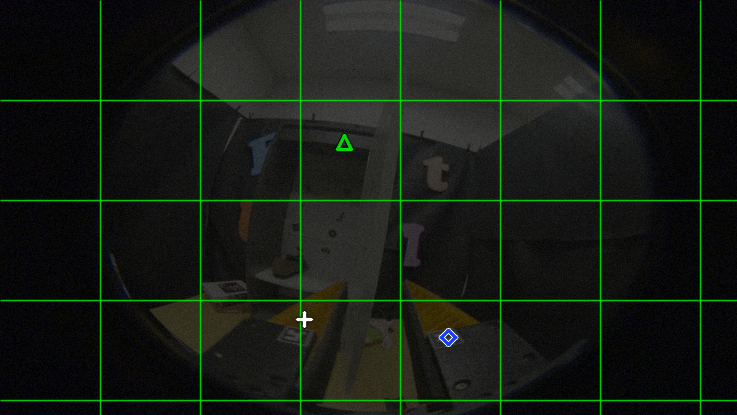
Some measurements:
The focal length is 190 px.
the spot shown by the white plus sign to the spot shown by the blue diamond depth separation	0.9 in
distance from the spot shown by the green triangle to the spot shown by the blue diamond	16.8 in
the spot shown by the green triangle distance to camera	15.5 in
